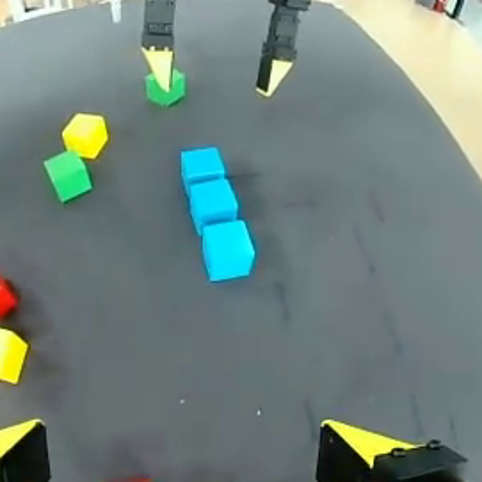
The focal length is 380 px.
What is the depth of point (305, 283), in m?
0.276
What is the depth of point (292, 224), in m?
0.300
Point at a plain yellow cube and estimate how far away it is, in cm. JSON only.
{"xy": [84, 137], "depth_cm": 31.1}
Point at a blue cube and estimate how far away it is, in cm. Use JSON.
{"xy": [226, 244], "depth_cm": 25.6}
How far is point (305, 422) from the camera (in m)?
0.231
